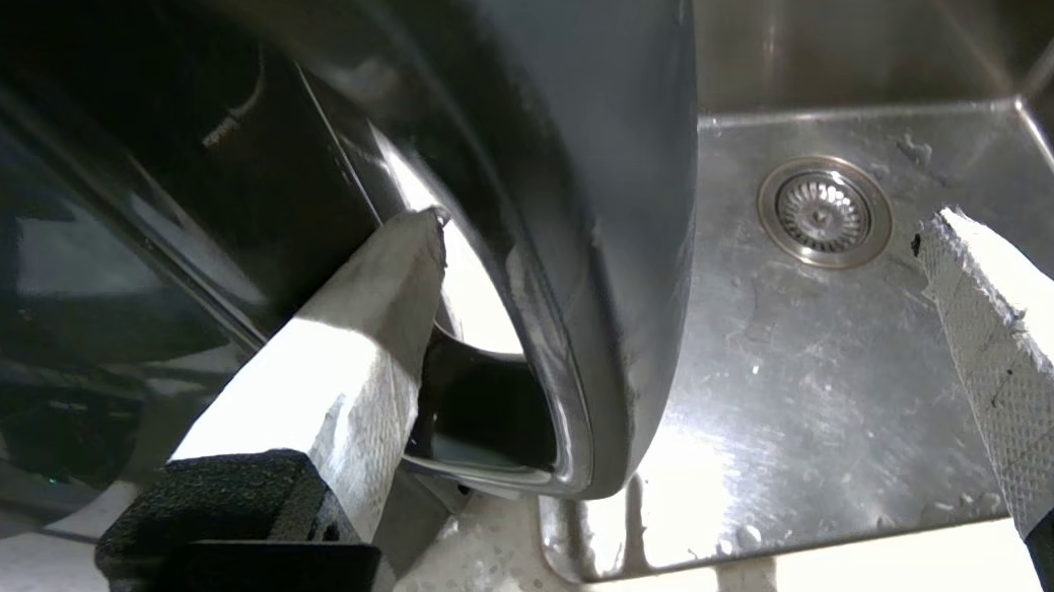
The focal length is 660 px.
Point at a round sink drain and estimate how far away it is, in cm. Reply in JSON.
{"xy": [824, 209], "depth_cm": 57.5}
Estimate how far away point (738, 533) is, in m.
0.446
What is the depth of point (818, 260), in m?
0.551
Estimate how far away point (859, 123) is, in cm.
62.3
